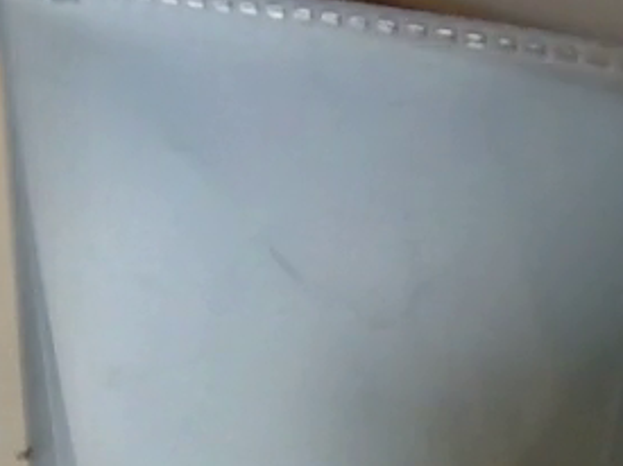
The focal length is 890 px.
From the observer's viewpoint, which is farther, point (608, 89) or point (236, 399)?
point (236, 399)

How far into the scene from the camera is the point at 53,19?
0.082 meters

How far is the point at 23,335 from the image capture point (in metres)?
0.099

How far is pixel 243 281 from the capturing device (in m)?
0.082

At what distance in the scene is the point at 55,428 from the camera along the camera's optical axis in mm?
101

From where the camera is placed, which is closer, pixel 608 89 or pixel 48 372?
pixel 608 89

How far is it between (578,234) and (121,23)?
42 mm

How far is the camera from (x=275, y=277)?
80 mm

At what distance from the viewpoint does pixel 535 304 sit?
69 millimetres

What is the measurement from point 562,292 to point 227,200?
30 millimetres

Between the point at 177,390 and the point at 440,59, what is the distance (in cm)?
4.3

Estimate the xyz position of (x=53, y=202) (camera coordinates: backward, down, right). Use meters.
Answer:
(-0.090, -0.003, -0.024)

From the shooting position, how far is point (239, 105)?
7.6cm

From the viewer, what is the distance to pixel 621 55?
0.207 ft

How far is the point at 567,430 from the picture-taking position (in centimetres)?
7.1

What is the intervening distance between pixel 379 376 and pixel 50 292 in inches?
1.44

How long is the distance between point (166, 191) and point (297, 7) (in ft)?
0.069

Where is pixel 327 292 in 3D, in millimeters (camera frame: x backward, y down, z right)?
(-78, 5, 1)

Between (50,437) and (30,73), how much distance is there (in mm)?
41

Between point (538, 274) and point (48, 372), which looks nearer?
point (538, 274)

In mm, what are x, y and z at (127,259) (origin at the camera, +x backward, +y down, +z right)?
(-87, 3, -17)
